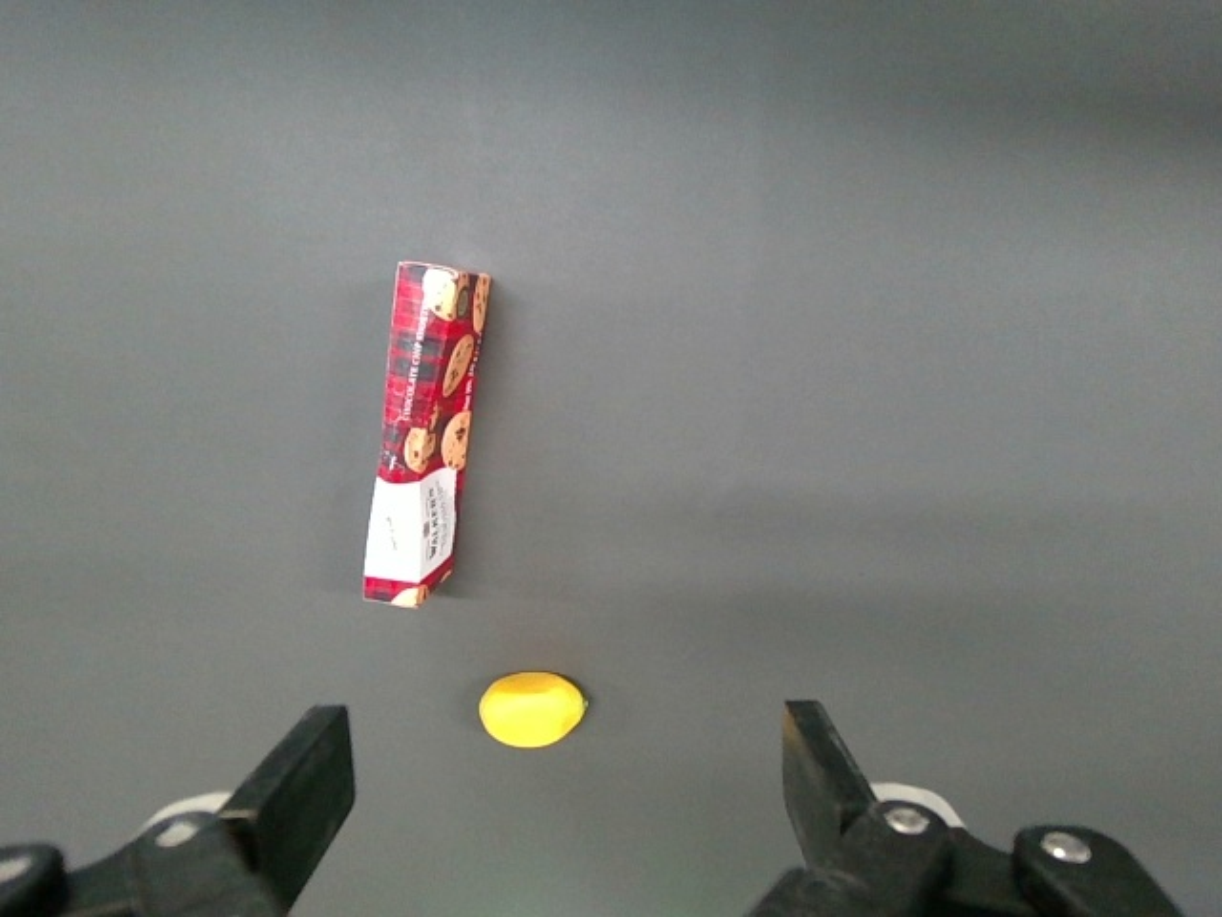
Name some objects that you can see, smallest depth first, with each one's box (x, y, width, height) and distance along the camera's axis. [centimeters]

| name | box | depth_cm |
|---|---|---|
| red cookie box | [363, 262, 128, 346] | 46.3 |
| yellow lemon | [479, 672, 109, 77] | 57.0 |

